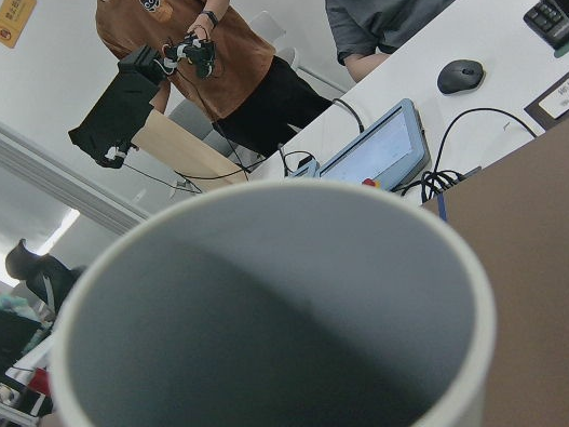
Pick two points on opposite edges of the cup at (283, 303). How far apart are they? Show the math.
Physical size ≈ 8.8 cm
Edge pixels: (65, 303), (492, 303)
Size in pixels = 492 − 65 = 427 px
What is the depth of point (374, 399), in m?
0.160
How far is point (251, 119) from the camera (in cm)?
193.7
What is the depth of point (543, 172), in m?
0.597
